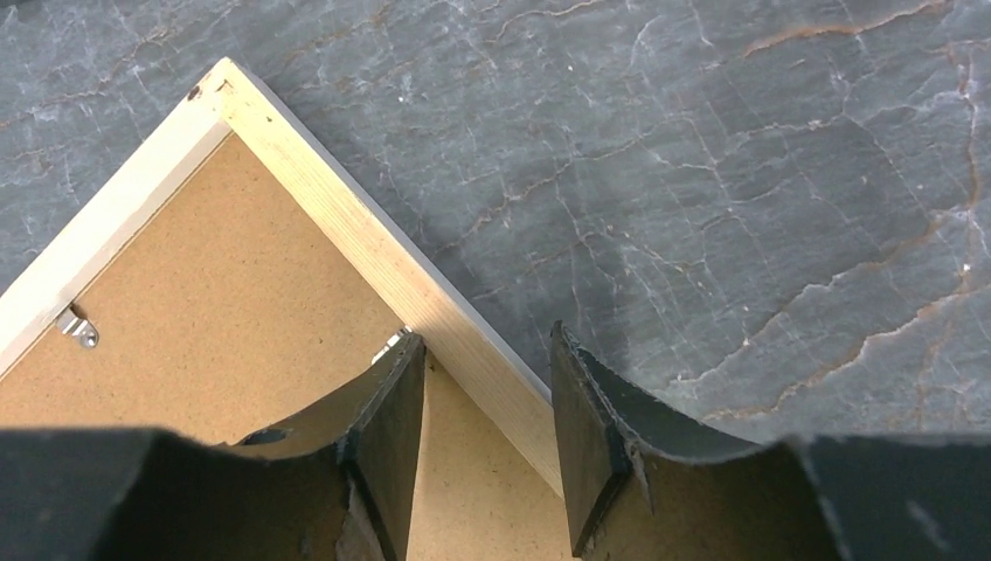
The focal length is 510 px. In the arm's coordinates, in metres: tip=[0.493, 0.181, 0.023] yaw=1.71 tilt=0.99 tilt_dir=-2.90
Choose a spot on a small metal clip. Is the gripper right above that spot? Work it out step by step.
Small metal clip: pixel (77, 327)
Spot straight below the gripper: (487, 339)
Gap right in the picture ≈ -0.152 m
Gap up in the picture ≈ 0.003 m
Picture right, in the arm's axes = (cos(yaw), sin(yaw)) = (cos(1.71), sin(1.71)) = (-0.139, 0.990)
Picture up, in the arm's axes = (-sin(yaw), cos(yaw)) = (-0.990, -0.139)
Move = gap right * picture right + gap up * picture up = -0.152 * (-0.139, 0.990) + 0.003 * (-0.990, -0.139) = (0.018, -0.151) m
Target = tip + move = (0.493, 0.181) + (0.018, -0.151) = (0.511, 0.030) m
Distance to move = sqrt(0.018^2 + (-0.151)^2) = 0.152 m
Lined up (within 0.02 m)? 0.152 >= 0.02, so no
